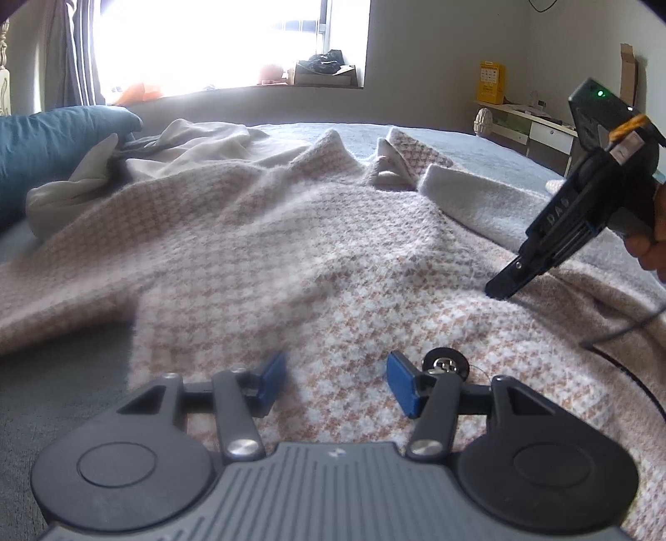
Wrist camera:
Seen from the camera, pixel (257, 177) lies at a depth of 35 centimetres.
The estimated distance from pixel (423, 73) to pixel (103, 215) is 197 centimetres.
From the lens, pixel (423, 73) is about 156 centimetres away.
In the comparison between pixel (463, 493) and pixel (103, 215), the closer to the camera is pixel (463, 493).
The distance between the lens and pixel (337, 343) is 18 centimetres.
